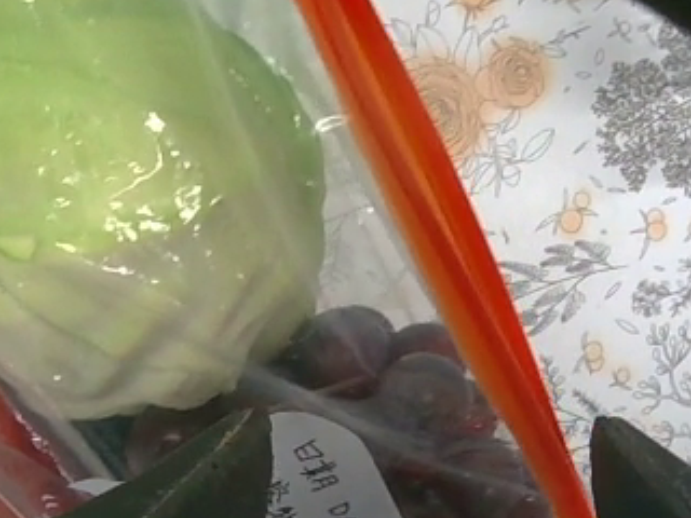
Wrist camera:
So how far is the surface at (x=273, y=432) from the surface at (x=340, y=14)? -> The distance is about 7.8 cm.
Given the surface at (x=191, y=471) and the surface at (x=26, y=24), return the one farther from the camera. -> The surface at (x=26, y=24) lies farther out.
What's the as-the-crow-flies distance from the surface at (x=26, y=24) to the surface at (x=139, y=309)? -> Straight line: 5.4 cm.
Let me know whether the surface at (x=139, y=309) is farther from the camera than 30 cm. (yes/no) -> No.
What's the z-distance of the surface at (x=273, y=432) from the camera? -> I'd say 15.4 cm.
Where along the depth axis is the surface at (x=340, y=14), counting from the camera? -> I'd say 10.9 cm.
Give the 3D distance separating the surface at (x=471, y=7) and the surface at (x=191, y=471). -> Roughly 28.7 cm in a straight line.
